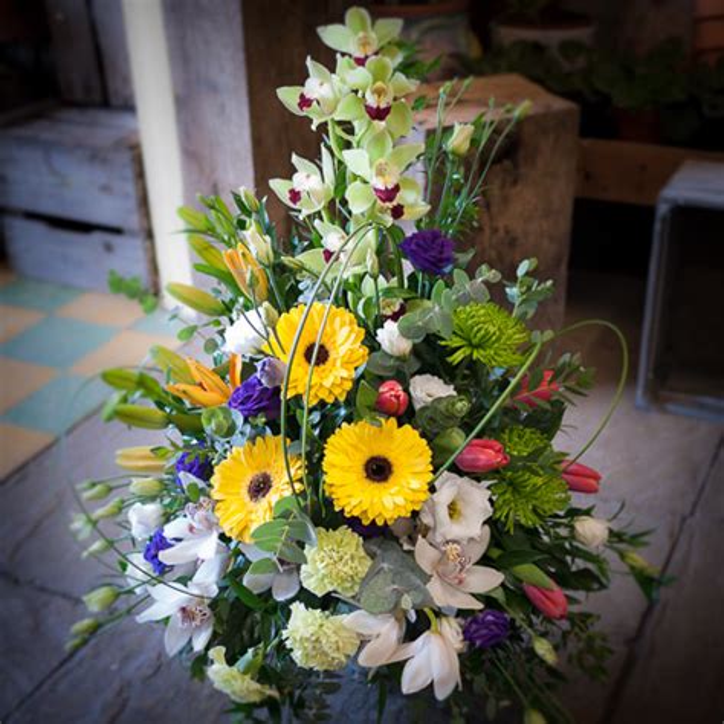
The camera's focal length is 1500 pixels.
the yellow gerbera daisy near column 378, row 471 width estimate	0.10 metres.
the yellow gerbera daisy near column 378, row 471 depth (from camera)	1.41 metres.
